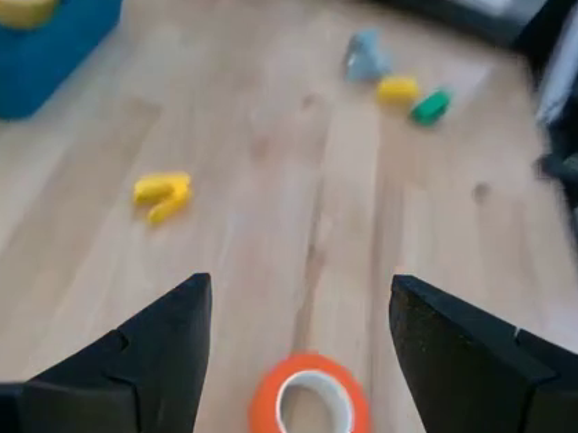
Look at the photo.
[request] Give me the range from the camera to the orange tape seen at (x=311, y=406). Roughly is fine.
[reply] About 26 cm.
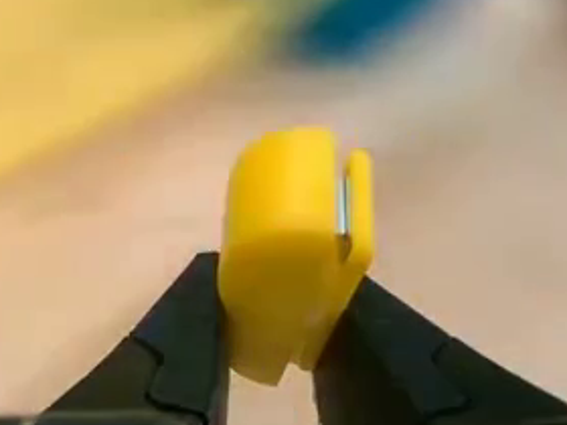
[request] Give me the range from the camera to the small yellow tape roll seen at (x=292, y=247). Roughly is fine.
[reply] About 8 cm.
